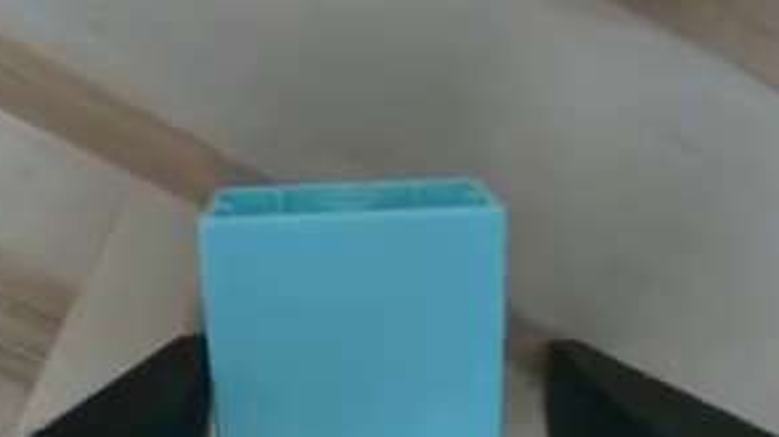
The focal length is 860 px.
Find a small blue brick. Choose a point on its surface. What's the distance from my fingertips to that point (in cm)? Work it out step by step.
Where the fingertips would meet: pixel (385, 373), depth ≈ 10.9 cm
Small blue brick: pixel (356, 266), depth ≈ 8.7 cm
Forward = object depth - fingertip depth = 8.7 - 10.9 = -2.2 cm
Right of the fingertips ≈ -0.5 cm
Down from the fingertips ≈ -1.5 cm
Distance = sqrt(forward^2 + right^2 + down^2) = sqrt((-2.2)^2 + (-0.5)^2 + (-1.5)^2) = 2.7 cm
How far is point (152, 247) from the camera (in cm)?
10.2
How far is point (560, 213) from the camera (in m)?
0.10
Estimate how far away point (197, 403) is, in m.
0.09
